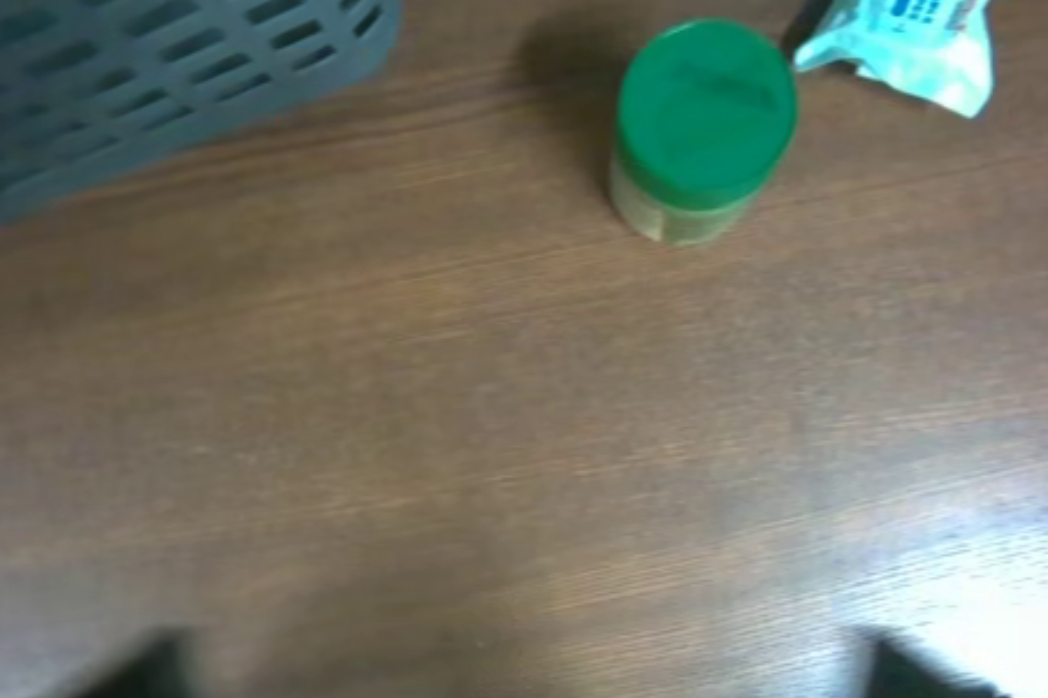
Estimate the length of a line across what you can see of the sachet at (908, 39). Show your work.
Physical span ≈ 7.3 cm
Edges: (814, 31), (990, 46)
Span in the image = √((990 − 814)² + (46 − 31)²) = 177 px
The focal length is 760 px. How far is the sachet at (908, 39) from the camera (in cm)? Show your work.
Depth = focal length × physical span / span in the image = 760 × 7.3 / 177 = 31.3 cm
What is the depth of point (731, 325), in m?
0.35
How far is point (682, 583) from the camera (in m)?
0.35
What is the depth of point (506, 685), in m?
0.35
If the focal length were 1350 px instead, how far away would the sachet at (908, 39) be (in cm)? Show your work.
Depth = focal length × physical span / span in the image = 1350 × 7.3 / 177 = 55.7 cm
